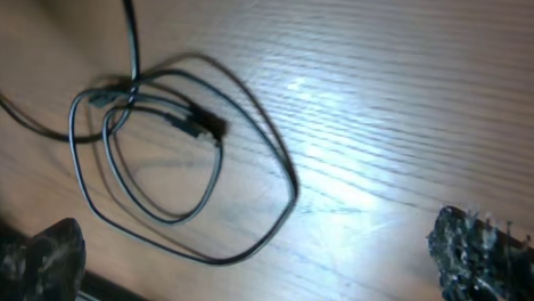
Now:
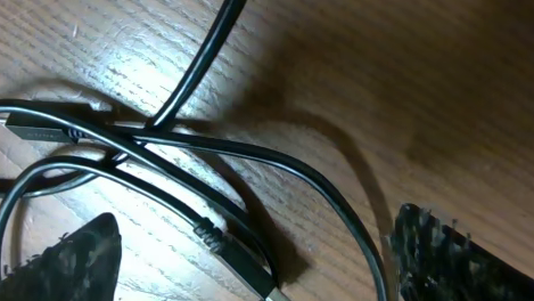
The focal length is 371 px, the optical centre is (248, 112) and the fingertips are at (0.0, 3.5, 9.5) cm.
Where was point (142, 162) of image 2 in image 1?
[138, 98]
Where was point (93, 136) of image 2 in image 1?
[113, 94]
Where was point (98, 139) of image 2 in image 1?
[115, 95]
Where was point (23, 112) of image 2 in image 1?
[90, 94]
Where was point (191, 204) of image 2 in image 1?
[164, 110]
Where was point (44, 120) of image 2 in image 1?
[98, 94]
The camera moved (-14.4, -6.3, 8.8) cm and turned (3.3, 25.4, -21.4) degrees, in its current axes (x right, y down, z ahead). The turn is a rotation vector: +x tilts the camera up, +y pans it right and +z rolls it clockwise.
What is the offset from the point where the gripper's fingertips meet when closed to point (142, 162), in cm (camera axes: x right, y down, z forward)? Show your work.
In image 1: (138, 98)
Lens distortion: small
Corrected for the turn = (138, 98) rotated by (-3.3, -25.4, 21.4) degrees = (-65, 32)
Disparity in x = -65 - 142 = -207 px
Pixels from centre = -65 - 248 = -313 px
Depth = (focal length × move right - pixels from centre × move ahead) / disparity = (371 × (-14.4) - (-313) × 8.8) / (-207) = (-5342.4 - (-2754.4)) / (-207) = -2588 / (-207) = 12.5 cm
Right of the camera = (x - centre x) × depth / focal length = (142 - 248) × 12.5 / 371 = -3.6 cm
Down from the camera = (y - centre y) × depth / focal length = (162 - 112) × 12.5 / 371 = 1.7 cm
From the fingertips = (right, down, depth) - fingertips = (-3.6, 1.7, 12.5) - (0.0, 3.5, 9.5) = (-3.6, -1.8, 3.0) cm
Would the fingertips close on that exact spot? no
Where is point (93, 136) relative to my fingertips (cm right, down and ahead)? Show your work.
In image 1: (113, 94)
Lens distortion: small
Corrected for the turn = (113, 94) rotated by (-3.3, -25.4, 21.4) degrees = (-102, 12)
Disparity in x = -102 - 93 = -195 px
Pixels from centre = -102 - 248 = -350 px
Depth = (focal length × move right - pixels from centre × move ahead) / disparity = (371 × (-14.4) - (-350) × 8.8) / (-195) = (-5342.4 - (-3080)) / (-195) = -2262.4 / (-195) = 11.6 cm
Right of the camera = (x - centre x) × depth / focal length = (93 - 248) × 11.6 / 371 = -4.8 cm
Down from the camera = (y - centre y) × depth / focal length = (136 - 112) × 11.6 / 371 = 0.8 cm
From the fingertips = (right, down, depth) - fingertips = (-4.8, 0.8, 11.6) - (0.0, 3.5, 9.5) = (-4.8, -2.7, 2.1) cm
Would the fingertips close on that exact spot? no
